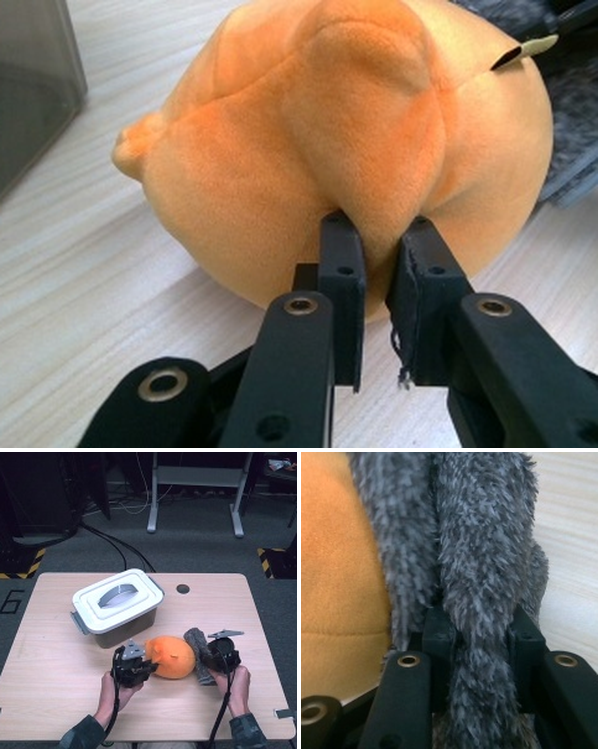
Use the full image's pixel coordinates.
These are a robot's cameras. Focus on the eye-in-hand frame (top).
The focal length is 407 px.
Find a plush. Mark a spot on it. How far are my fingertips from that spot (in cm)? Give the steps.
Where the fingertips would meet: pixel (372, 250), depth ≈ 11.4 cm
Plush: pixel (345, 141), depth ≈ 8.9 cm
Forward = object depth - fingertip depth = 8.9 - 11.4 = -2.5 cm
Right of the fingertips ≈ -0.8 cm
Down from the fingertips ≈ -2.6 cm
Total distance = √(forward² + right² + down²) = √((-2.5)² + (-0.8)² + (-2.6)²) = 3.7 cm
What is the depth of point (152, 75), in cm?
24.1
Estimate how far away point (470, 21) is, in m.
0.108
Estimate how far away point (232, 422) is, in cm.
4.8
